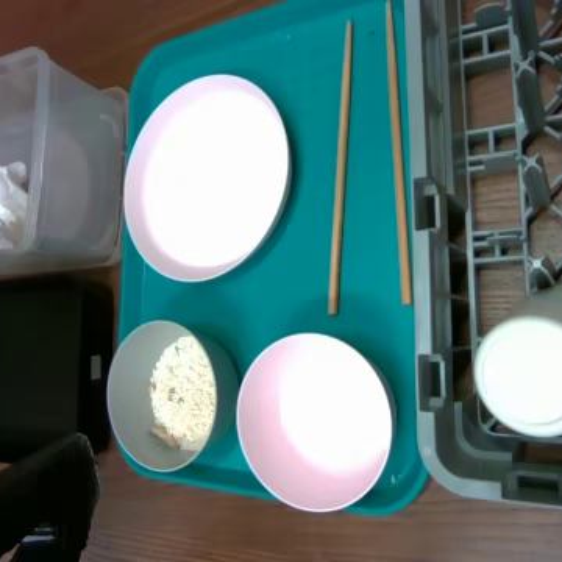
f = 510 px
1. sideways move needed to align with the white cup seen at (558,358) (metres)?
Should be 0.099 m to the right.
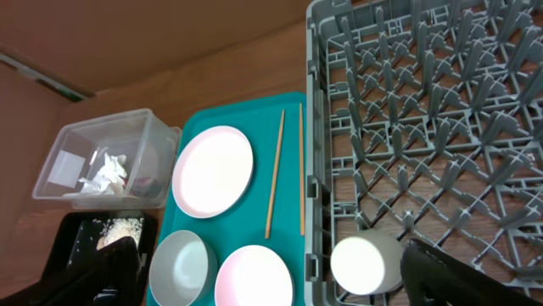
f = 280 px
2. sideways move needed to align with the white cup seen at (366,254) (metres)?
Should be 0.098 m to the right.
